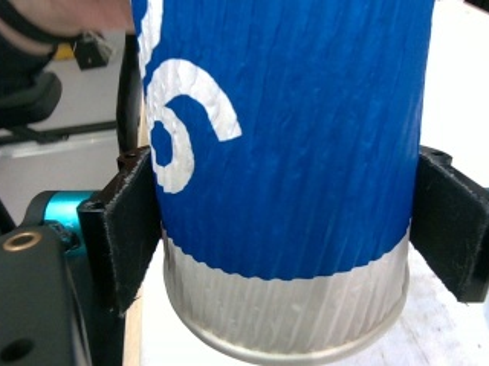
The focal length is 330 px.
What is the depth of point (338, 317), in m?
0.080
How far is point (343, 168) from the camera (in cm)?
6.8
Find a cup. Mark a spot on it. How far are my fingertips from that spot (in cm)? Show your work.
Where the fingertips would meet: pixel (279, 208), depth ~ 11.2 cm
Cup: pixel (283, 80), depth ~ 6.2 cm
Forward = object depth - fingertip depth = 6.2 - 11.2 = -5.0 cm
Right of the fingertips ~ -0.3 cm
Down from the fingertips ~ -2.7 cm
Total distance = sqrt(forward**2 + right**2 + down**2) = sqrt((-5.0)**2 + (-0.3)**2 + (-2.7)**2) = 5.7 cm
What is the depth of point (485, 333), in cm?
19.5
